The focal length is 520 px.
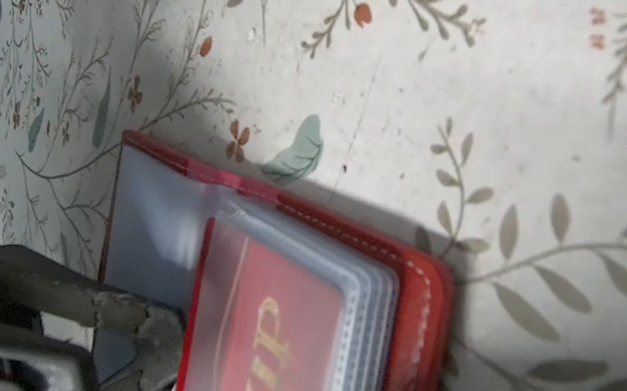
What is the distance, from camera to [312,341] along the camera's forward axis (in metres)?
0.096

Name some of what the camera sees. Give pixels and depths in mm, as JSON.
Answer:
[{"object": "open holder", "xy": [418, 326], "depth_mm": 91}]

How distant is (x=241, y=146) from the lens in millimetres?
157

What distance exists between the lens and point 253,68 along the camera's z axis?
0.504ft

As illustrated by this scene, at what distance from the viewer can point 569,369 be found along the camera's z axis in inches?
3.05

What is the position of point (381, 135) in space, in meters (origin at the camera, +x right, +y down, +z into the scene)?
(0.015, -0.012, 0.112)

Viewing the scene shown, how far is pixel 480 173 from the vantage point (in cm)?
9.2

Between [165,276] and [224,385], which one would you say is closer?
[224,385]

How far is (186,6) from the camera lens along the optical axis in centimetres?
19.1

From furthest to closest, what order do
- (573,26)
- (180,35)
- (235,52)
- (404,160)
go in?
(180,35)
(235,52)
(404,160)
(573,26)

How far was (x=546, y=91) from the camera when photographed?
0.081m

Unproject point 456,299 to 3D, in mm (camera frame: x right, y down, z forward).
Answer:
(27, 18, 95)

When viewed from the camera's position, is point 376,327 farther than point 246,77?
No

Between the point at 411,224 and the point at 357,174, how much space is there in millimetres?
19

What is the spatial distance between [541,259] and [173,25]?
0.160 m

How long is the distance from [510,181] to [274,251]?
0.049 metres

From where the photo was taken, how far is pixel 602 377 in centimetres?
7.3

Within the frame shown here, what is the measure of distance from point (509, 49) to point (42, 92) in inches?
12.20
